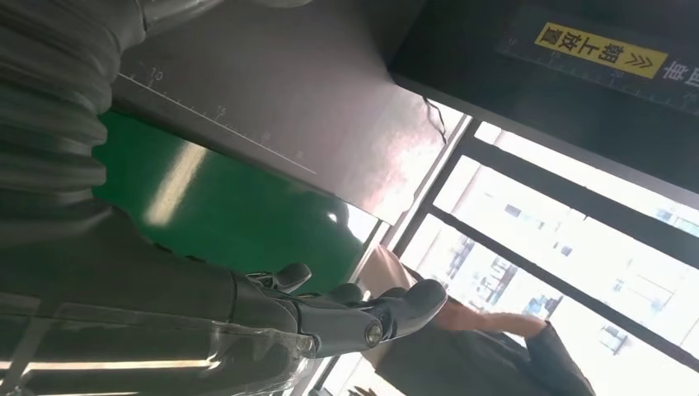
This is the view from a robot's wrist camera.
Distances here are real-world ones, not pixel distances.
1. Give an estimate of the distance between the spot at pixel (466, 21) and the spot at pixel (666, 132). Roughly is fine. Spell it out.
Nineteen centimetres.
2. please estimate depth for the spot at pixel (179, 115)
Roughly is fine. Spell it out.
Twenty-two centimetres.
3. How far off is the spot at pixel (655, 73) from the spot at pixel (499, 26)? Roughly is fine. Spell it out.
Twelve centimetres.
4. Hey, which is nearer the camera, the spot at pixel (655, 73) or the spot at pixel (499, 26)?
The spot at pixel (655, 73).
